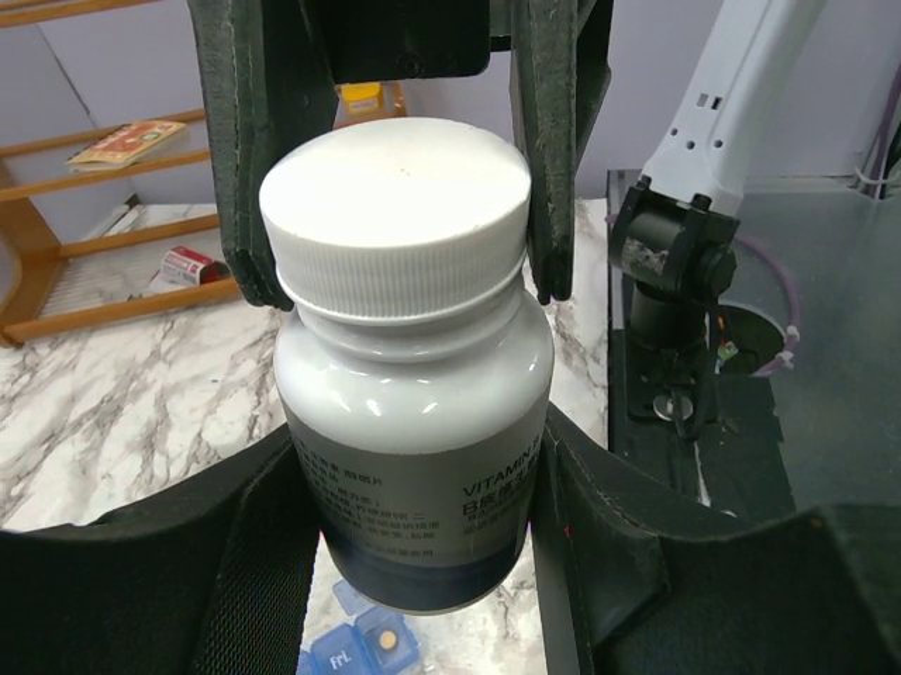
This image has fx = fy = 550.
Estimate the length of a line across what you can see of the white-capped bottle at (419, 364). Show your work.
Real span ≈ 4.6 cm
Opposite edges: (278, 384), (551, 347)
Span in pixels = √((551 − 278)² + (384 − 347)²) = 275 px
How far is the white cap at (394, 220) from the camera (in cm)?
7.3
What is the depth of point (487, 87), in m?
0.67
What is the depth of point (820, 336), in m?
0.48
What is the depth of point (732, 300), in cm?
53.3
